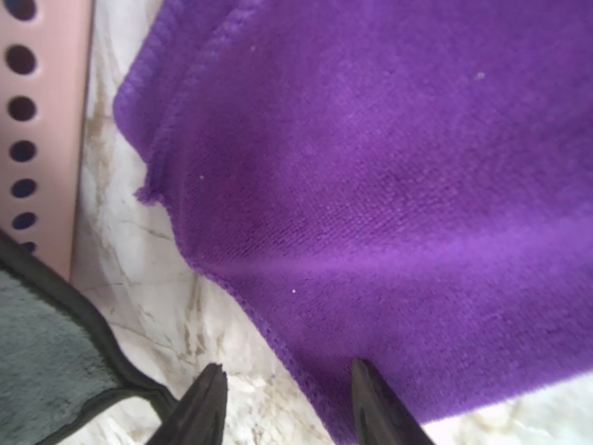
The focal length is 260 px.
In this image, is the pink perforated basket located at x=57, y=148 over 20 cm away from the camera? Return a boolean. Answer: false
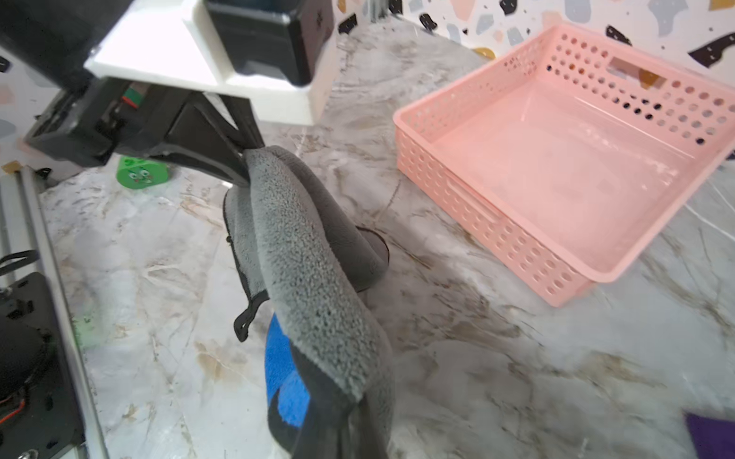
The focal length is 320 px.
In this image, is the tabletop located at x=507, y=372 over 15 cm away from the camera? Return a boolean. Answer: true
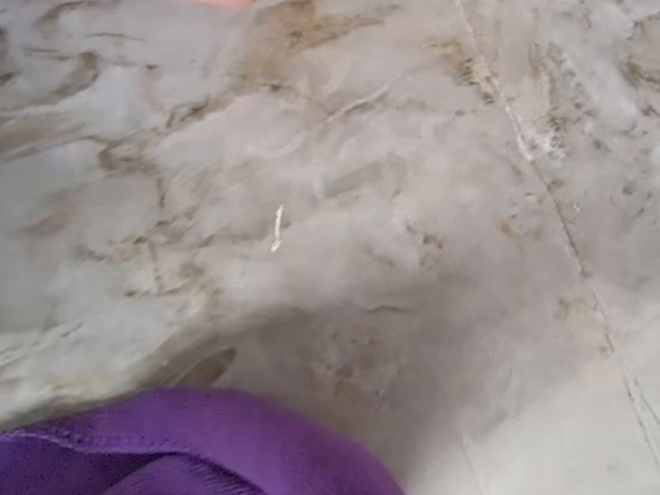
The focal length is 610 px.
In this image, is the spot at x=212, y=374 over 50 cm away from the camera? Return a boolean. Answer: false
